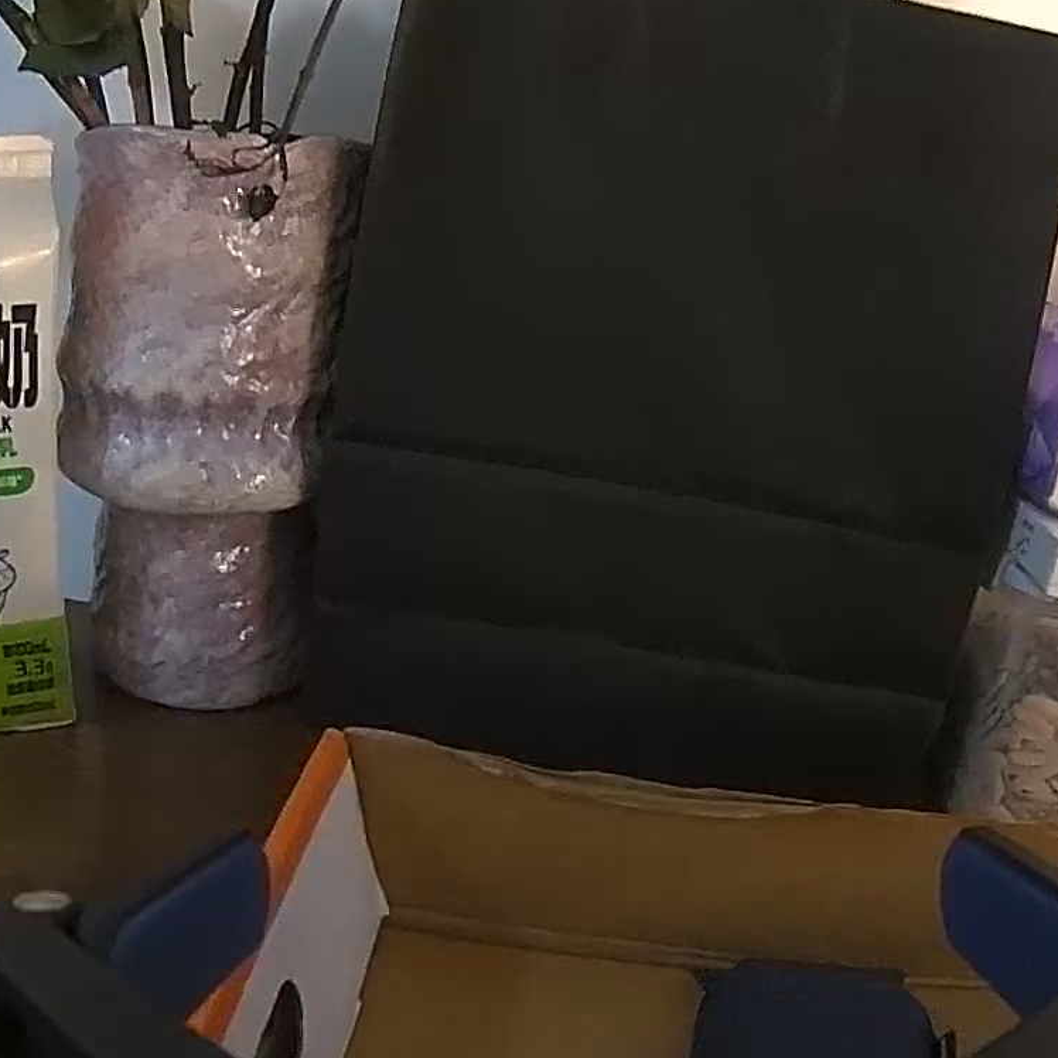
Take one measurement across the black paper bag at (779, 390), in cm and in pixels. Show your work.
True span ≈ 25.7 cm
Edge pixels: (344, 317), (1022, 431)
Span in pixels = √((1022 − 344)² + (431 − 317)²) = 688 px
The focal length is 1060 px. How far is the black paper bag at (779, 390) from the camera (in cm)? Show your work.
Distance = focal length × true span / span in pixels = 1060 × 25.7 / 688 = 39.6 cm
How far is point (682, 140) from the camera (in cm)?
35.5
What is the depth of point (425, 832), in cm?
31.3
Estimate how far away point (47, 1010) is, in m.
0.070
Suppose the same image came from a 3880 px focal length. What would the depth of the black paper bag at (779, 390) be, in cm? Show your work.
Distance = focal length × true span / span in pixels = 3880 × 25.7 / 688 = 144.9 cm
